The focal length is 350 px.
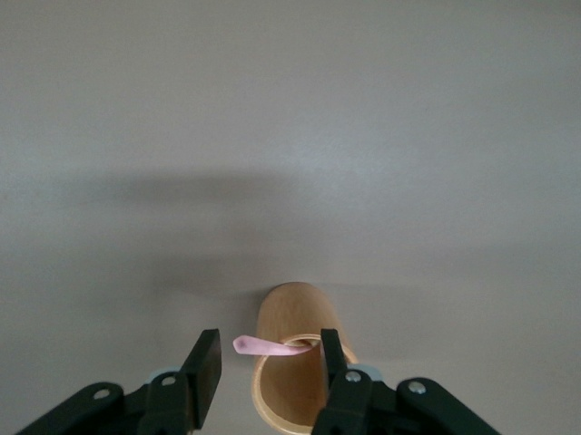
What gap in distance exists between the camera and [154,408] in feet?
0.32

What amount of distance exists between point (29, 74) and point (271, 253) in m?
0.29

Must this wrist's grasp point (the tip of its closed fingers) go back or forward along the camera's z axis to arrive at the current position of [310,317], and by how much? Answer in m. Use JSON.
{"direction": "forward", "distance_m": 0.123}

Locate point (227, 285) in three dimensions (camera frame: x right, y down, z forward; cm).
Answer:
(-6.8, 7.0, 36.7)

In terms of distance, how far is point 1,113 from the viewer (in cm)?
33.6

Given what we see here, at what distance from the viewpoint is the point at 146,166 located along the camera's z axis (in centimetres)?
34.8

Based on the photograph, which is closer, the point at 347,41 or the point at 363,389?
the point at 363,389

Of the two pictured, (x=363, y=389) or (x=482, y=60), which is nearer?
(x=363, y=389)

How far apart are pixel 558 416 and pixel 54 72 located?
653 mm

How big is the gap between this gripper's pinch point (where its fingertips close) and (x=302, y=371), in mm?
191

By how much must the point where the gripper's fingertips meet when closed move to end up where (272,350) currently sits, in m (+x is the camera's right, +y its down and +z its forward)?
(-0.003, 0.030, 0.075)

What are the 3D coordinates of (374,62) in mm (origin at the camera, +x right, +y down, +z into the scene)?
(81, -156, 346)

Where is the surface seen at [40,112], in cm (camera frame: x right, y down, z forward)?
(-24.5, -10.3, 33.7)

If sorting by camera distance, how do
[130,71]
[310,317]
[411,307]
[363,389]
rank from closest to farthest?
[363,389]
[310,317]
[130,71]
[411,307]

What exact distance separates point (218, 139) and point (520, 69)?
0.31 metres

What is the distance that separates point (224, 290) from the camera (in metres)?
0.37

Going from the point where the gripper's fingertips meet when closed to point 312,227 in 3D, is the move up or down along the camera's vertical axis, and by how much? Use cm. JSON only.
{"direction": "up", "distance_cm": 5.1}

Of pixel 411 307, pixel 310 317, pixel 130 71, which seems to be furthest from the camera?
pixel 411 307

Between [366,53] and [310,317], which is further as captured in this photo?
[366,53]

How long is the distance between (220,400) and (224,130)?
0.29m

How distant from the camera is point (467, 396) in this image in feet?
1.29

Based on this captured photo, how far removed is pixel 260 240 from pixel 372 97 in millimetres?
183

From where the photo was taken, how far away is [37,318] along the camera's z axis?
361mm

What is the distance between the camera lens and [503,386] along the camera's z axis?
15.55 inches

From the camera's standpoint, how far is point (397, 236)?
0.37 metres

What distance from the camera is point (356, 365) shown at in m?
0.12

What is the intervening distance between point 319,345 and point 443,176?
21.6 cm
